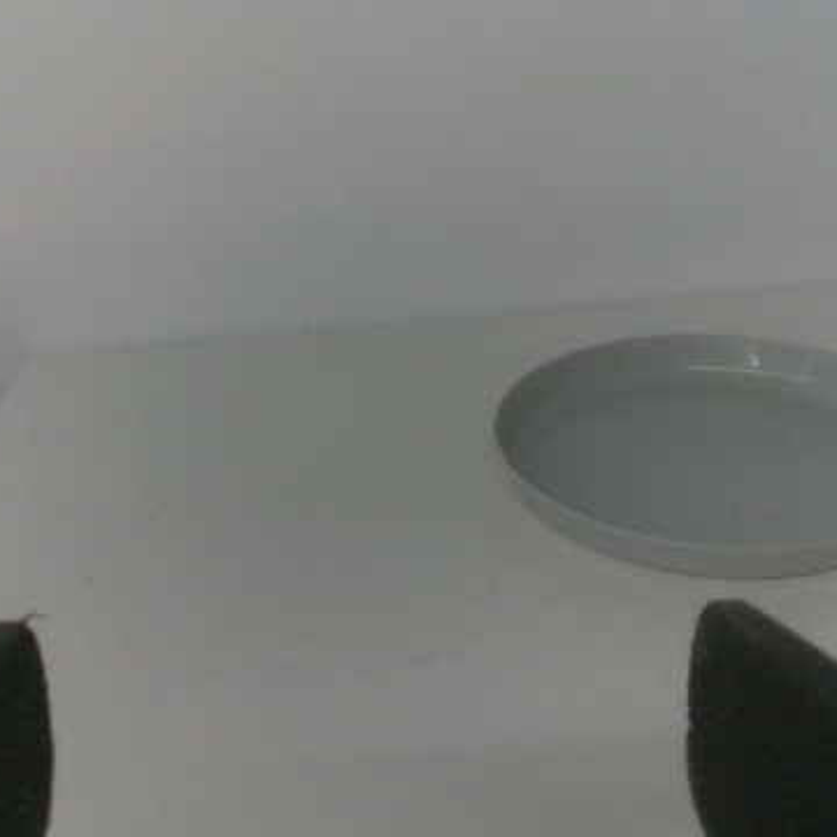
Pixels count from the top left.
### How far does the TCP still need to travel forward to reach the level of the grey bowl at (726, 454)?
34.7 centimeters

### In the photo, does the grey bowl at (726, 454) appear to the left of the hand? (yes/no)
No

